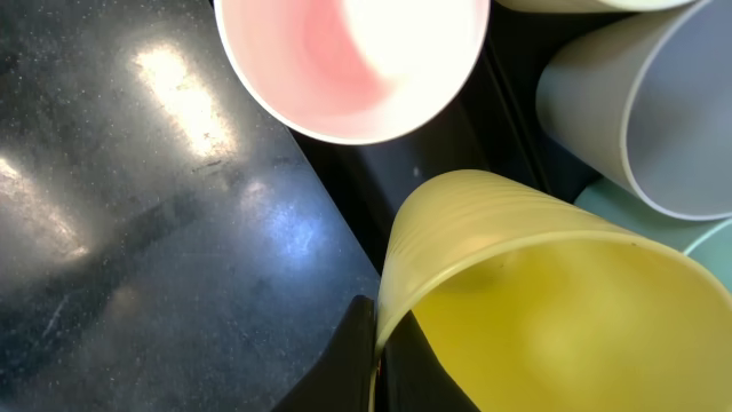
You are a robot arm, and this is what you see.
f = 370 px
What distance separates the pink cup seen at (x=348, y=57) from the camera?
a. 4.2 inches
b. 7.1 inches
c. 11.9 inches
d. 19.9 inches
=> b
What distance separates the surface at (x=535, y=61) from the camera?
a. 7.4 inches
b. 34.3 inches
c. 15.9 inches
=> a
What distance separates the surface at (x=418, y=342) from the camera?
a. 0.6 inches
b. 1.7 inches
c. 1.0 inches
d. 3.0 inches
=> d
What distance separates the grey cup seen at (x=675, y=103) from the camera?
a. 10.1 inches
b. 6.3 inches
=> b
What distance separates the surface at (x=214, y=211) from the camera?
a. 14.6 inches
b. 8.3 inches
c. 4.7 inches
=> b
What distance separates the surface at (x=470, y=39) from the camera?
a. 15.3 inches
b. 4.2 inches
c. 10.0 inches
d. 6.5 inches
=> b
